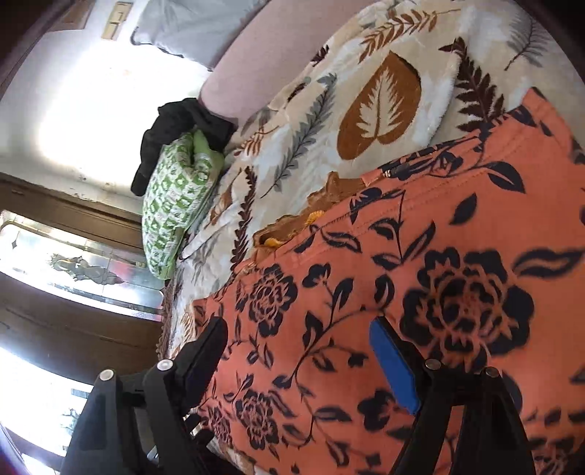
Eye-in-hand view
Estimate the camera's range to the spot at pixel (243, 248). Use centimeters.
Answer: The spot at pixel (243, 248) sits about 35.8 centimeters away.
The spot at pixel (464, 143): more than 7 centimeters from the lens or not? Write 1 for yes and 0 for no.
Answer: 1
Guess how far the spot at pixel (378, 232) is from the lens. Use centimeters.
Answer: 14.3 centimeters from the camera.
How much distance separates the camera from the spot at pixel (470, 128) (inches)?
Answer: About 4.6 inches.
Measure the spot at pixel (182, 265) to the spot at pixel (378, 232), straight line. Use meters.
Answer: ~0.706 meters
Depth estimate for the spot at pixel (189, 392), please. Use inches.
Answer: Its depth is about 2.6 inches.
